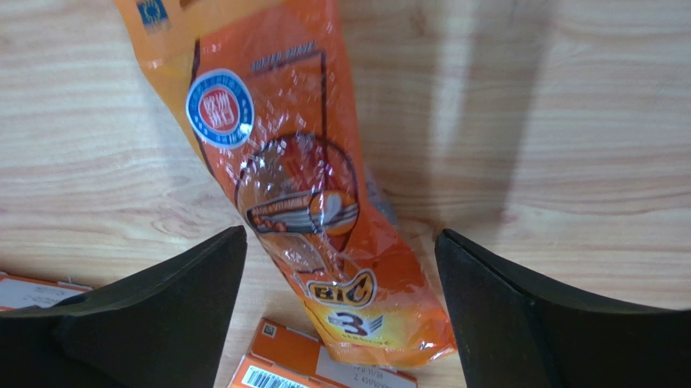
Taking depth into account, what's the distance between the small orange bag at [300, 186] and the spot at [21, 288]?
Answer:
19 centimetres.
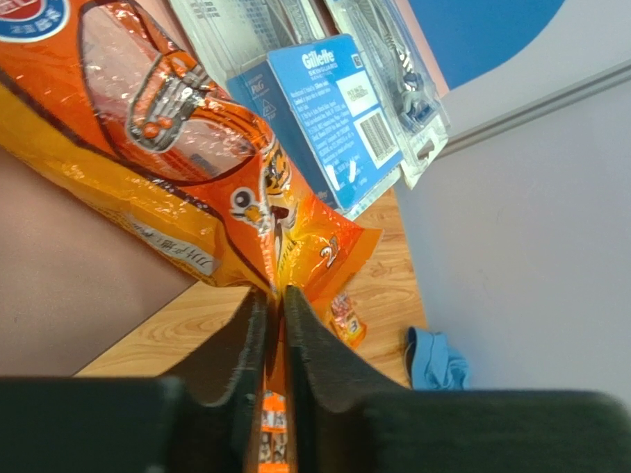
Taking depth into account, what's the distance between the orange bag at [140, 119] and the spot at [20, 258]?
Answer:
5 centimetres.
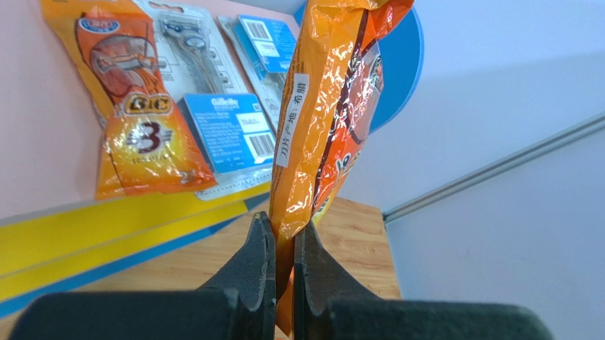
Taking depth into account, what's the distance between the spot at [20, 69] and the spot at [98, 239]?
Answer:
17 centimetres.
